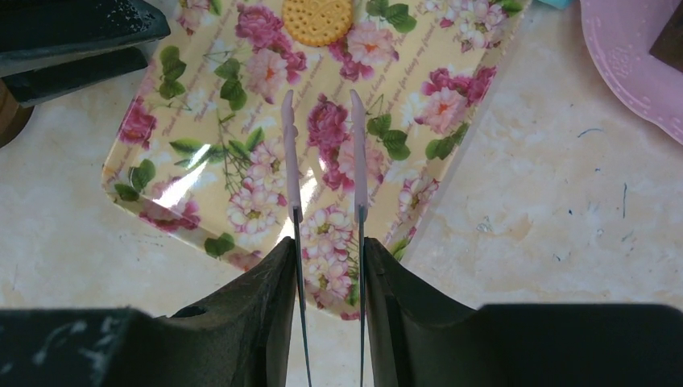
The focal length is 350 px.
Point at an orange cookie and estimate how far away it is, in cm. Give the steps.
Pixel: (316, 19)
Edges: (284, 23), (351, 23)
Apparent size = 351 − 284 = 67 px
True size ≈ 4.5 cm
Distance from the camera = focal length × true size ÷ apparent size = 350 × 4.5 ÷ 67 = 23.5 cm
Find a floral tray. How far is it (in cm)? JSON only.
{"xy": [192, 173], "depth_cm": 25.1}
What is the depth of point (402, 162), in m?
0.246
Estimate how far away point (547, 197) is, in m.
0.248
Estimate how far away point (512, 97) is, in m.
0.246
